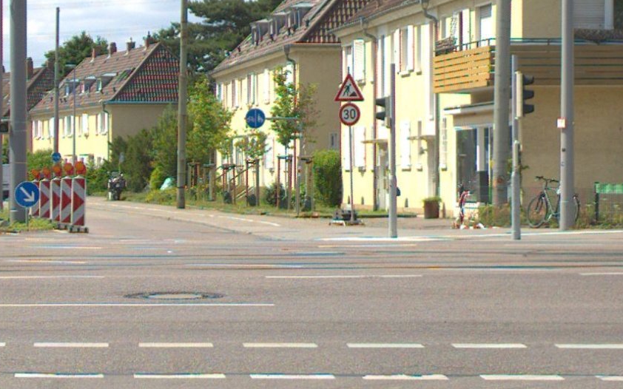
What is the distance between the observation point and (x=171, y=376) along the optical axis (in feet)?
50.1

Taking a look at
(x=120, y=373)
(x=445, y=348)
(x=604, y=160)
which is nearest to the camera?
(x=120, y=373)

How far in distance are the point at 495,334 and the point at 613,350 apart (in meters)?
1.24

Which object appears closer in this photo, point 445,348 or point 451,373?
point 451,373

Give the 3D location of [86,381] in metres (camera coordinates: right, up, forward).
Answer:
(-1.34, -1.10, 15.03)

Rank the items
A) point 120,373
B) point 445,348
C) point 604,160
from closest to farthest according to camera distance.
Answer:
1. point 120,373
2. point 445,348
3. point 604,160

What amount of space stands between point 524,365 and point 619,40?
153ft

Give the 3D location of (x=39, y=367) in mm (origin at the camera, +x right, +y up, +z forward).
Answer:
(-1689, -1068, 15705)

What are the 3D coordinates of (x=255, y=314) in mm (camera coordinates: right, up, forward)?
(-429, -917, 19483)

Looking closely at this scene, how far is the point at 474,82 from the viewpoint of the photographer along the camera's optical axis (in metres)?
66.6

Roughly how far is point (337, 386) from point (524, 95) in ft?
142

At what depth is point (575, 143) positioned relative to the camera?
6318cm

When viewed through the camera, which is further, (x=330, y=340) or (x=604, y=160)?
(x=604, y=160)

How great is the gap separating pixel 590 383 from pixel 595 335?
2870mm

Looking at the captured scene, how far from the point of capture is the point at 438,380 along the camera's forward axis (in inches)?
601

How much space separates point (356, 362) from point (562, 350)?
1666 mm

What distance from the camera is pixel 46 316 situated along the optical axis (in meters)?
19.0

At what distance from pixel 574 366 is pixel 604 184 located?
47589 millimetres

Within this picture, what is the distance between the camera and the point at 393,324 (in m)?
18.7

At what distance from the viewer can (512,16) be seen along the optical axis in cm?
6720

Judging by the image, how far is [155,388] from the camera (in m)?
14.6

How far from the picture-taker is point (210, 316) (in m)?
19.2
